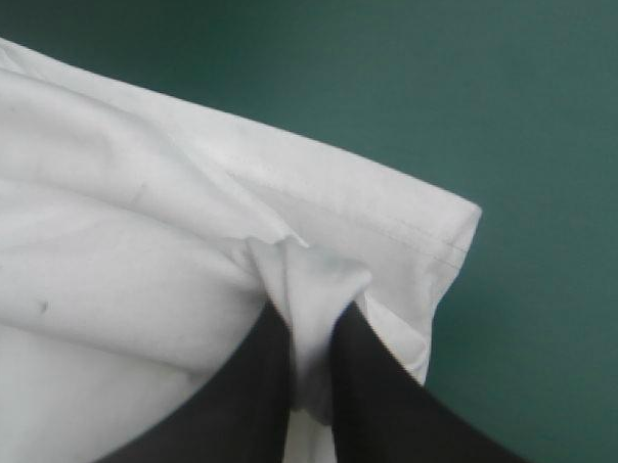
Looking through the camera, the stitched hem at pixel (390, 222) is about 17.4 cm away.
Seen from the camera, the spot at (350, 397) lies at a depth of 8.7 cm.
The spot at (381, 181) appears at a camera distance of 17.7 cm.
